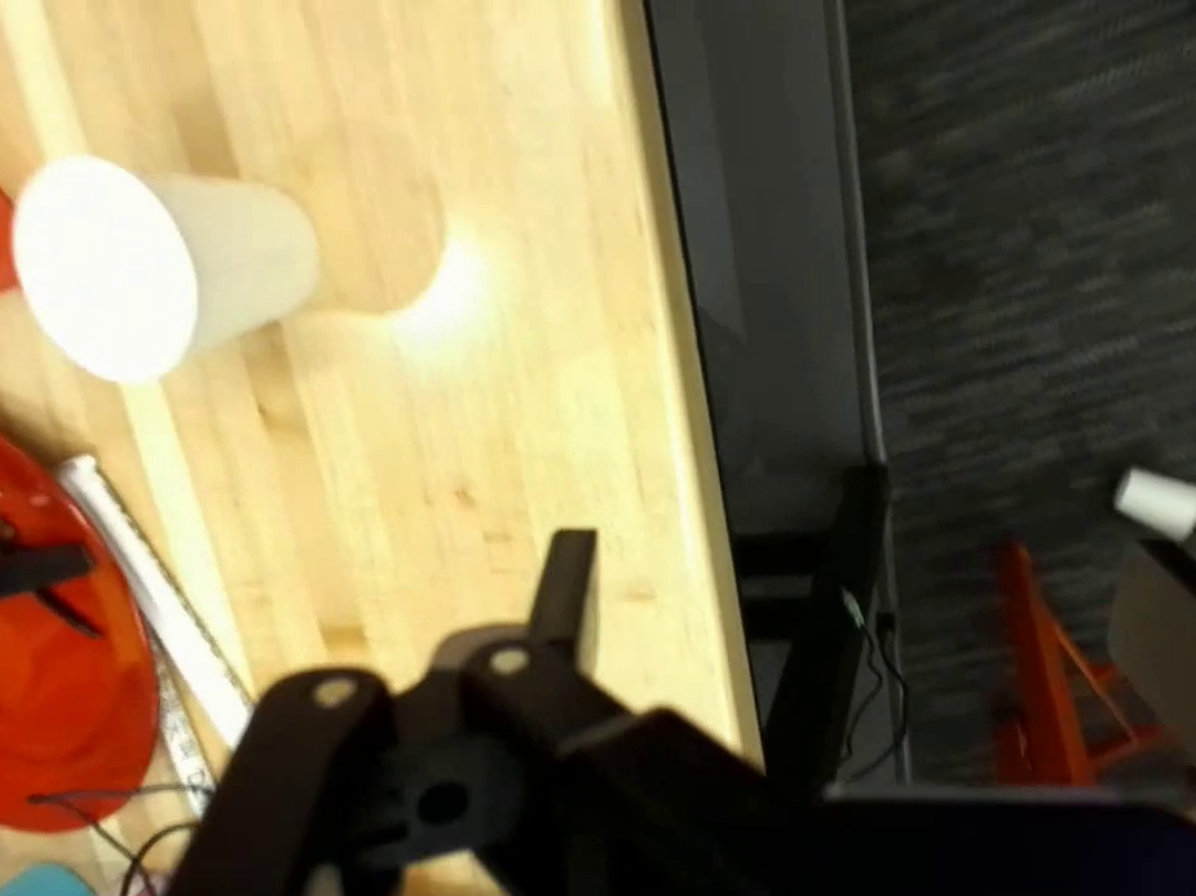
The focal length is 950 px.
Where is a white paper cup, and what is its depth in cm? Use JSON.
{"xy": [166, 260], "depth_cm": 33.4}
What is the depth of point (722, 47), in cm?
126.4
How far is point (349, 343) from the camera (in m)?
0.426
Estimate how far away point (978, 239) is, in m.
1.282
